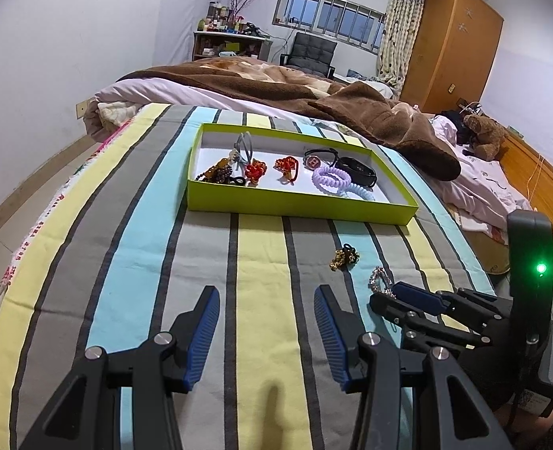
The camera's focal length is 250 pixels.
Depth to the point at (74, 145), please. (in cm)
97.8 cm
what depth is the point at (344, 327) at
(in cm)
8.5 cm
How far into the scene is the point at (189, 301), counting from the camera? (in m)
0.159 m
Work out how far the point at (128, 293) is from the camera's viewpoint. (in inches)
5.8 in
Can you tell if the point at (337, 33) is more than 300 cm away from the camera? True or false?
false
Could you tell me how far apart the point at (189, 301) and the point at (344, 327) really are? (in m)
0.116 m
